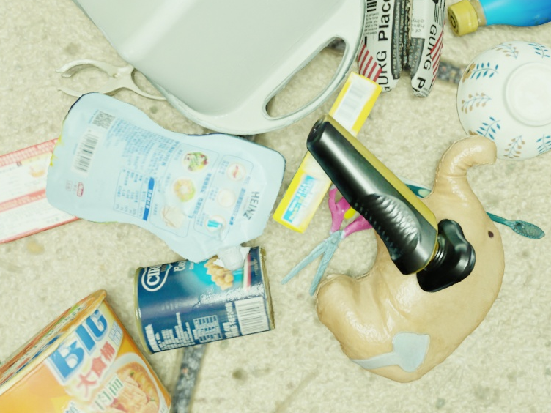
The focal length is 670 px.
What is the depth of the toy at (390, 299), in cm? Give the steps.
Edges: (493, 143), (323, 325)
Real size across the view ≈ 22.0 cm
Apparent size = sqrt((493 - 323)^2 + (325 - 143)^2) = 249 px
Distance = focal length * real size / apparent size = 670 * 22.0 / 249 = 59.2 cm
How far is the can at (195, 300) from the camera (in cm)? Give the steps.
Edges: (135, 314), (269, 290)
Real size across the view ≈ 11.9 cm
Apparent size = sqrt((269 - 135)^2 + (314 - 290)^2) = 136 px
Distance = focal length * real size / apparent size = 670 * 11.9 / 136 = 58.6 cm
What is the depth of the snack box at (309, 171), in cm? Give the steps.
Edges: (367, 77), (287, 227)
Real size across the view ≈ 14.9 cm
Apparent size = sqrt((367 - 287)^2 + (227 - 77)^2) = 170 px
Distance = focal length * real size / apparent size = 670 * 14.9 / 170 = 58.7 cm
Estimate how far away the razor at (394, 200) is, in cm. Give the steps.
Edges: (306, 141), (467, 277)
Real size across the view ≈ 16.6 cm
Apparent size = sqrt((467 - 306)^2 + (277 - 141)^2) = 211 px
Distance = focal length * real size / apparent size = 670 * 16.6 / 211 = 52.7 cm
